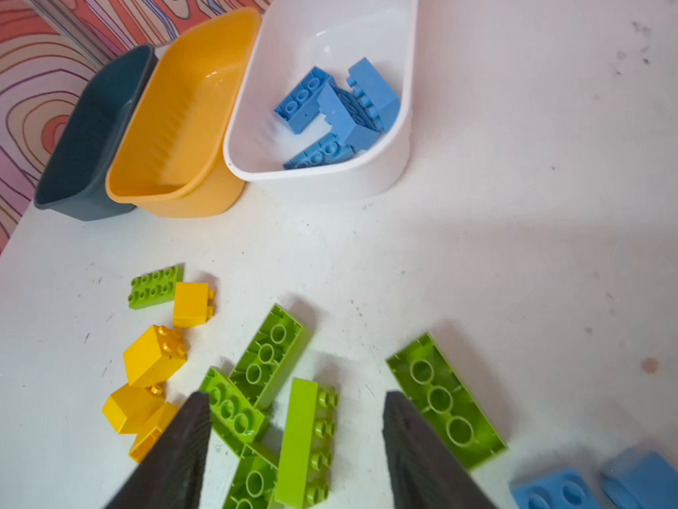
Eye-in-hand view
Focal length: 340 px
Input: The white tub seen at (342, 15): how far in front of the fingers, along the direction the hand points?
Output: approx. 38.1 cm
Input: Would the tool's pointing direction hit within 5 cm of the blue corner brick seen at (298, 108)?
Output: yes
Input: The yellow tub seen at (171, 175), left or right of the fingertips, and how much?
Output: 14.9 cm left
Input: With depth held fixed, what translation aligns the gripper with the white tub seen at (342, 15)?
Output: 6.4 cm right and 10.6 cm up
Input: how far is the yellow tub seen at (171, 175) in front of gripper along the direction its pointing
Output: approx. 35.2 cm
Input: What's the remaining forward stroke to the blue corner brick seen at (298, 108)?
Output: approx. 29.5 cm
